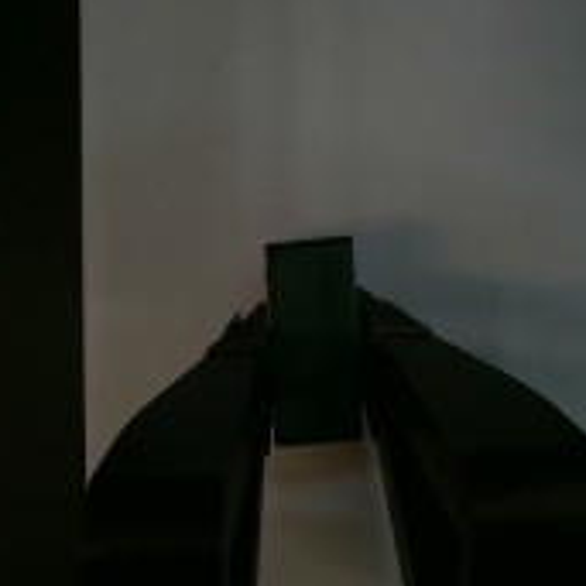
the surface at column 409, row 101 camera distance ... 15.2 cm.
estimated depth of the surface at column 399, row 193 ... 15.4 cm.
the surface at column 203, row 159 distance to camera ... 16.2 cm.
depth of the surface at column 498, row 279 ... 15.1 cm.
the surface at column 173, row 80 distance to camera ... 16.3 cm.
